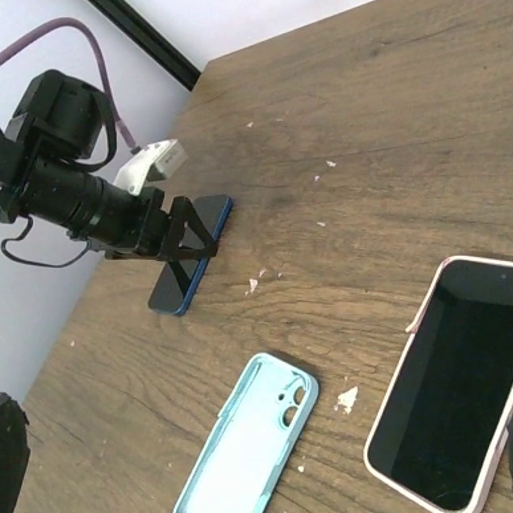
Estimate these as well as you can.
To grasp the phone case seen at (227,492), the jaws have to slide left.
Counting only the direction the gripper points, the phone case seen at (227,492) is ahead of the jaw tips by 20 centimeters.
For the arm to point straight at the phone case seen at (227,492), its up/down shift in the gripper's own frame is 27 centimeters down.
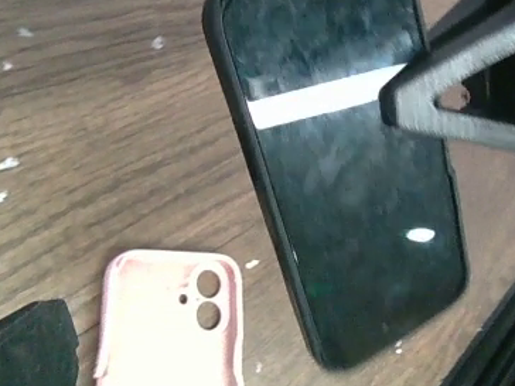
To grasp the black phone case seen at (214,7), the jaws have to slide left.
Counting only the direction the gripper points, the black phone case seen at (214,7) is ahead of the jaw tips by 9 centimeters.
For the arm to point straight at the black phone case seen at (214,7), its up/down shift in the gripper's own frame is 4 centimeters up.
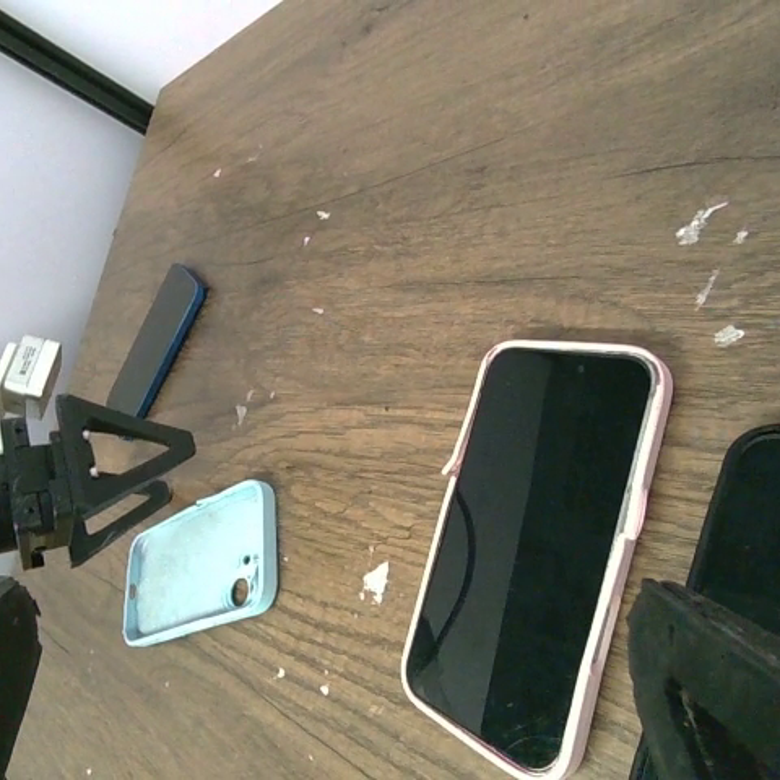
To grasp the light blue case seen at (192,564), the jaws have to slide left.
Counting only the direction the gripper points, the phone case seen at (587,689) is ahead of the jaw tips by 7 centimeters.
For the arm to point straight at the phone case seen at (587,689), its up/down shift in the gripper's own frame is 10 centimeters down.
